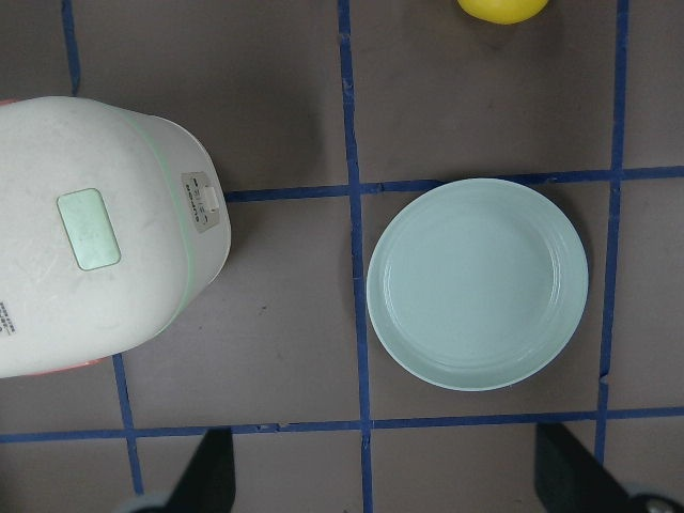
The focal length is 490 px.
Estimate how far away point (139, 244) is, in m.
0.29
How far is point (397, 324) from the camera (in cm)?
47.0
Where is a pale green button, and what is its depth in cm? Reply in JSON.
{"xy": [83, 214], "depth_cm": 28.2}
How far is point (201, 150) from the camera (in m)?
0.41
